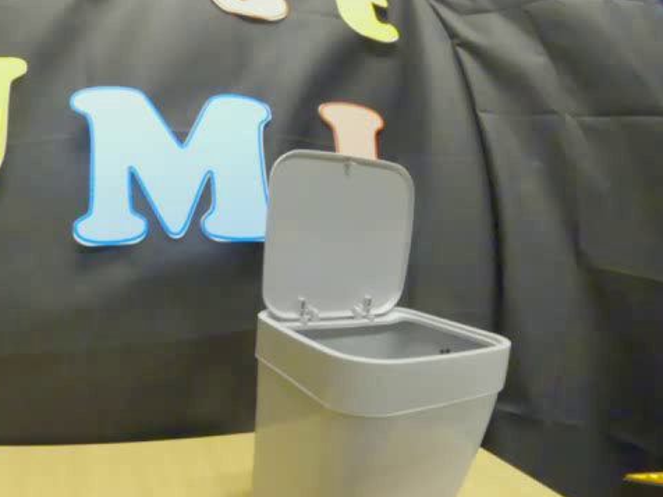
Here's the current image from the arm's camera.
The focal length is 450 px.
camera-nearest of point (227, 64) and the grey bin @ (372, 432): The grey bin @ (372, 432).
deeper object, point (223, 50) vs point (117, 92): Point (223, 50).
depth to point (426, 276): 1.01 m.
